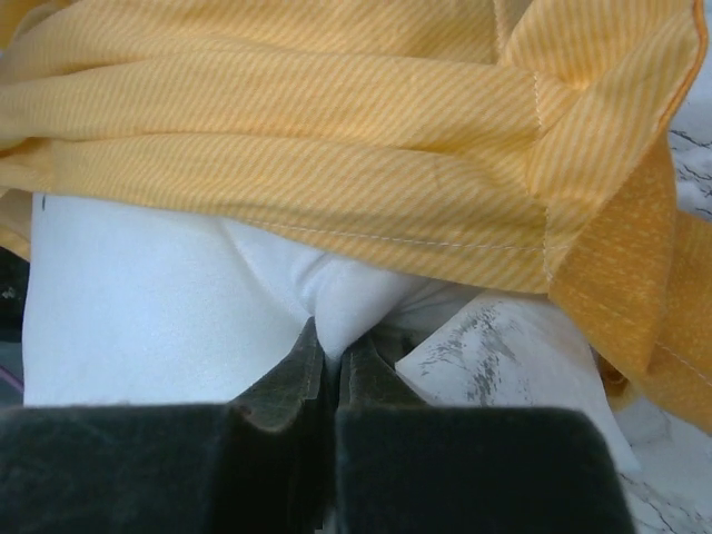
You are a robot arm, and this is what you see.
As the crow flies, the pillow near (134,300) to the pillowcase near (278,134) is 8.9 cm.
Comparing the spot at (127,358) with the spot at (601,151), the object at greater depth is the spot at (127,358).
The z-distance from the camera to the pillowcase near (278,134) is 12.8 cm.
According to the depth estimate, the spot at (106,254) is 17.4 cm from the camera.
